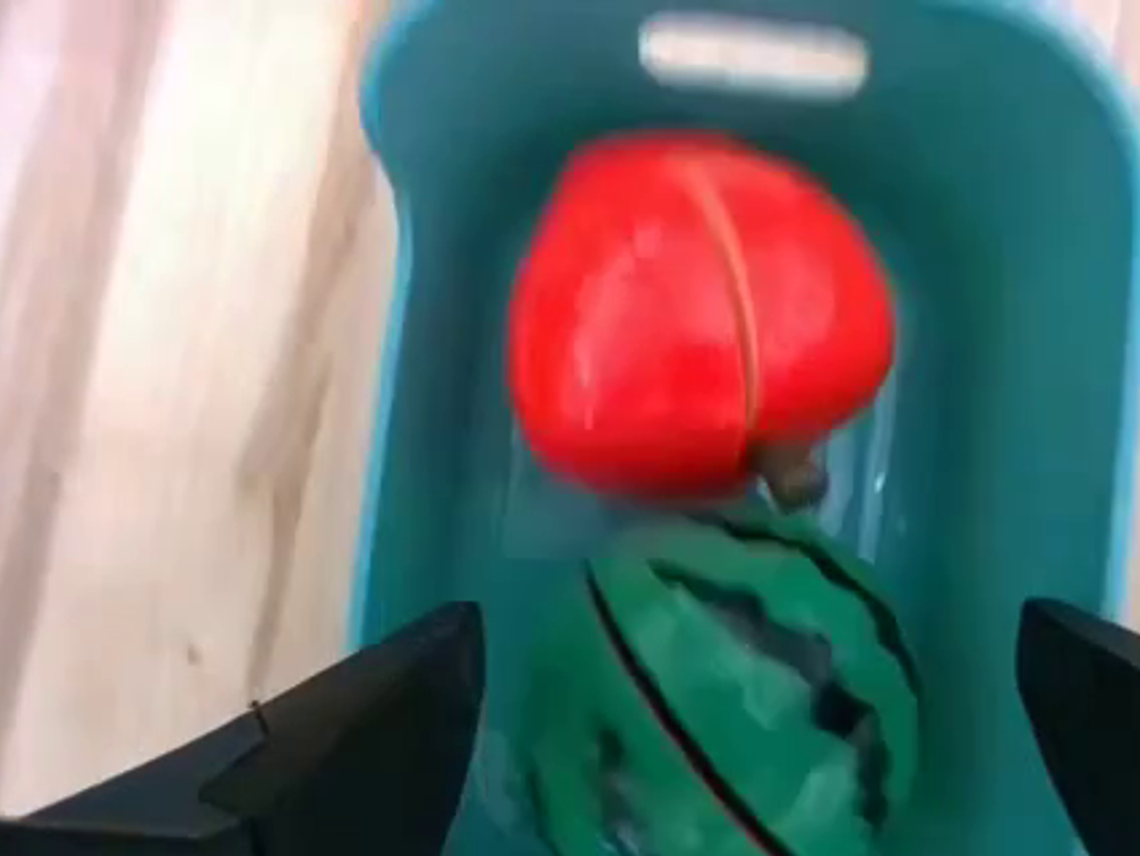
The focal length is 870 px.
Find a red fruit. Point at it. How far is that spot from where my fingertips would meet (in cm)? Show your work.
Where the fingertips would meet: pixel (747, 634), depth ≈ 10.9 cm
Red fruit: pixel (701, 307), depth ≈ 11.4 cm
Forward = object depth - fingertip depth = 11.4 - 10.9 = 0.5 cm
Right of the fingertips ≈ -0.6 cm
Down from the fingertips ≈ -4.2 cm
Straight-line distance = sqrt(forward^2 + right^2 + down^2) = sqrt(0.5^2 + (-0.6)^2 + (-4.2)^2) = 4.3 cm
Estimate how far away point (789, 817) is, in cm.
10.9
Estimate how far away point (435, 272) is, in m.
0.136
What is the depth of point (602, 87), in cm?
13.6
